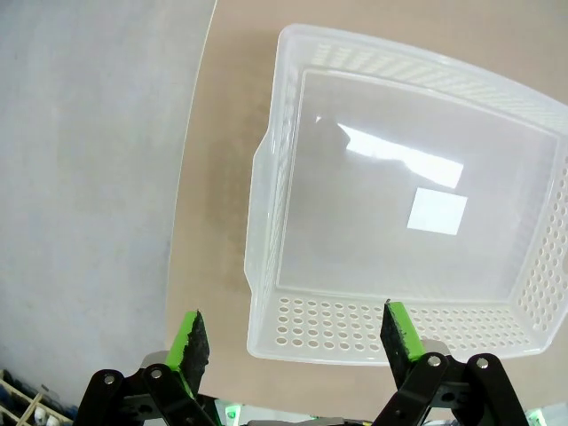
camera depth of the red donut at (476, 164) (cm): not in view
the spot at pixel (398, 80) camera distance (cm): 21.1
